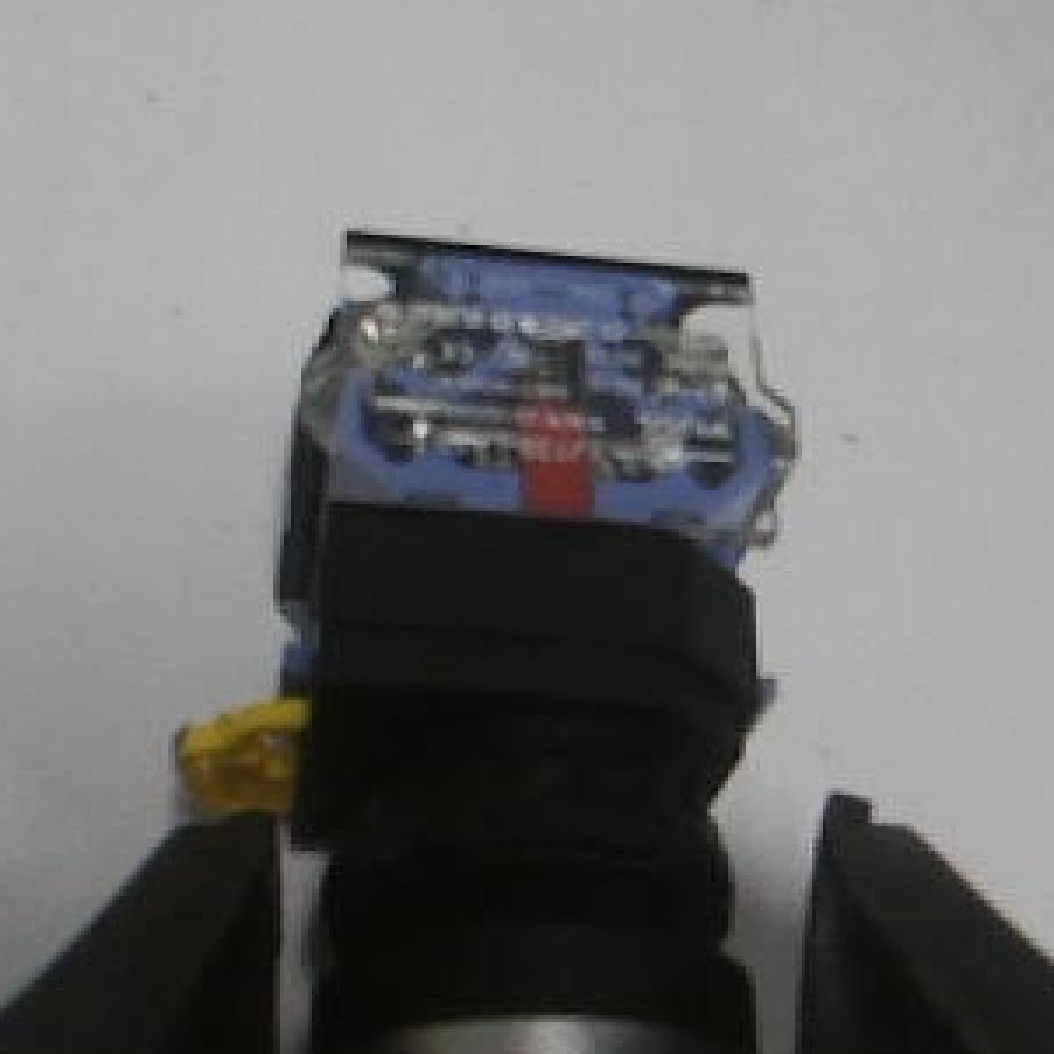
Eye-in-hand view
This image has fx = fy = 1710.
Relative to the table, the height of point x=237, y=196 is 0 millimetres.
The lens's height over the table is 135 millimetres.
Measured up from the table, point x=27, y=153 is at 0 millimetres.
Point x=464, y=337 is 31 millimetres above the table.
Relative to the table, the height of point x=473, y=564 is 34 millimetres.
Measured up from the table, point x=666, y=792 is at 31 millimetres.
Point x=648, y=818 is 33 millimetres above the table.
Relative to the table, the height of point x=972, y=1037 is 51 millimetres.
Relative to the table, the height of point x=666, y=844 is 33 millimetres.
